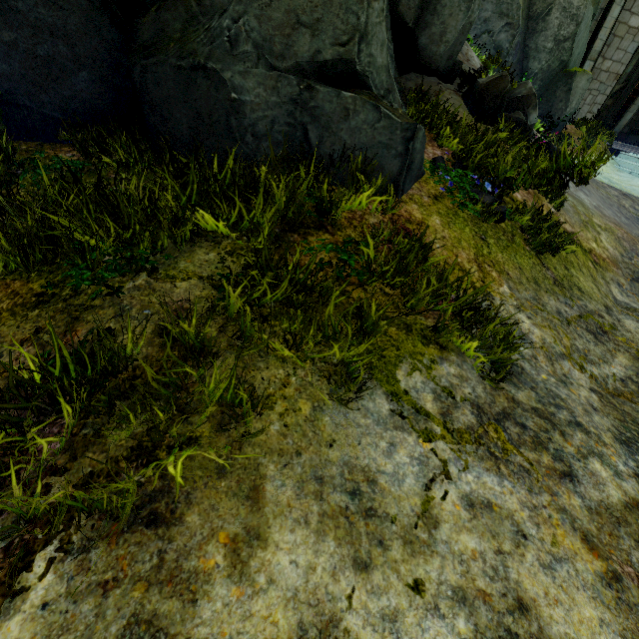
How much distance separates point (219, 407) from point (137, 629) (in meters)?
0.79

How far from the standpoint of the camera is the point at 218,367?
5.37 feet

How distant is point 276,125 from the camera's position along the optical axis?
10.5ft

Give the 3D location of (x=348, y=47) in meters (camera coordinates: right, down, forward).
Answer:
(0.27, -2.52, 2.96)

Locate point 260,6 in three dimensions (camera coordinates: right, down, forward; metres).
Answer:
(-0.51, -2.68, 2.74)

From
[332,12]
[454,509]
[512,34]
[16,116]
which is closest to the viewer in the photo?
[454,509]

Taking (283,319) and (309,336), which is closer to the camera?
(309,336)

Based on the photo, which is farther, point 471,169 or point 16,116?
point 471,169

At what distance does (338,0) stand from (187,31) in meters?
1.41

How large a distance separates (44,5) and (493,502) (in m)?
5.45

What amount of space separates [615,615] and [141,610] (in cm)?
183

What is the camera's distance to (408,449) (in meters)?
1.66

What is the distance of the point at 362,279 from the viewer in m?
2.50

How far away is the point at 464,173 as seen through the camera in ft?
15.5

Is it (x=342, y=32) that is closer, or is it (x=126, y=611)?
(x=126, y=611)

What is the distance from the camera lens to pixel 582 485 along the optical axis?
179 centimetres

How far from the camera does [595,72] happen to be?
16.1 m

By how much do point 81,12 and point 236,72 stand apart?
1.85m

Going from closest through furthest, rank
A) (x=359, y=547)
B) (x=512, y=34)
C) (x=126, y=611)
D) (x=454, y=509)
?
(x=126, y=611) → (x=359, y=547) → (x=454, y=509) → (x=512, y=34)

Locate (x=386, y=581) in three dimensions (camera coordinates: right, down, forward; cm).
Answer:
(26, 100, 121)

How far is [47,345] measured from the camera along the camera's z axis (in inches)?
66.2

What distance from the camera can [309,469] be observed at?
1.46 metres

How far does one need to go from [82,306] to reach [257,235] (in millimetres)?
1146
